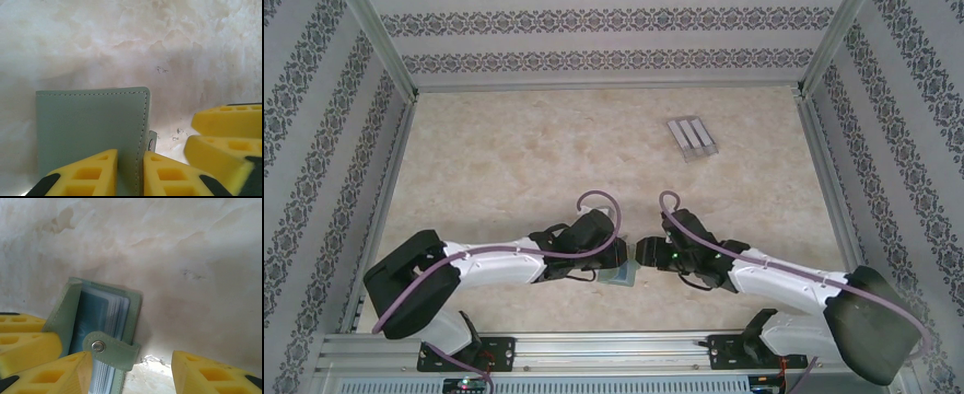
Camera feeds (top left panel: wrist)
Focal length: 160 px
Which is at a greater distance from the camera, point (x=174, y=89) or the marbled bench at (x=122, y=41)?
point (x=174, y=89)

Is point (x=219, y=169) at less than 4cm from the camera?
no

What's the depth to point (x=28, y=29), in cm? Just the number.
10.6

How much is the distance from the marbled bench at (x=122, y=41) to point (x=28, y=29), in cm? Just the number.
7.2

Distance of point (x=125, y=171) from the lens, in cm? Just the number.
8.7

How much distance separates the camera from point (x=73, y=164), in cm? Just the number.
7.1

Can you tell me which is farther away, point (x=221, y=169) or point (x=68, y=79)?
point (x=68, y=79)

